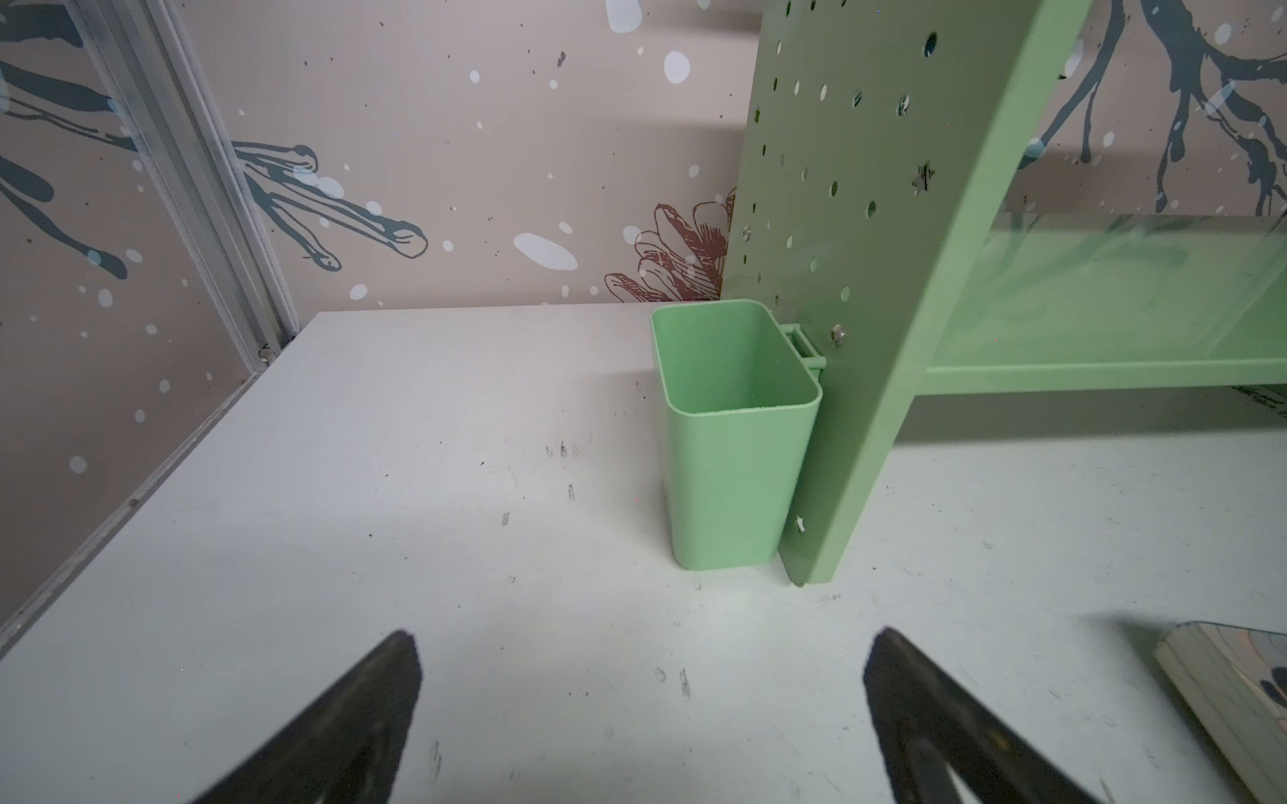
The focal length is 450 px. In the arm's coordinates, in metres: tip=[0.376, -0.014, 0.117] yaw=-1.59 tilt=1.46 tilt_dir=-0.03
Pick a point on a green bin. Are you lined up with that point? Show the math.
Green bin: at (731, 446)
Where the gripper would land if it went straight down: below the image
Offset right in the image: about 0.038 m
Offset up in the image: about 0.086 m
Image right, in the arm's axes = (cos(yaw), sin(yaw)) = (cos(-1.59), sin(-1.59)) = (-0.019, -1.000)
Image up, in the arm's axes = (-sin(yaw), cos(yaw)) = (1.000, -0.019)
Move = offset right * image right + offset up * image up = 0.038 * (-0.019, -1.000) + 0.086 * (1.000, -0.019) = (0.085, -0.040) m
Goal = tip + move = (0.376, -0.014) + (0.085, -0.040) = (0.461, -0.054) m
Distance to move = sqrt(0.085^2 + (-0.040)^2) = 0.094 m
Lined up (within 0.02 m)? 0.094 >= 0.02, so no
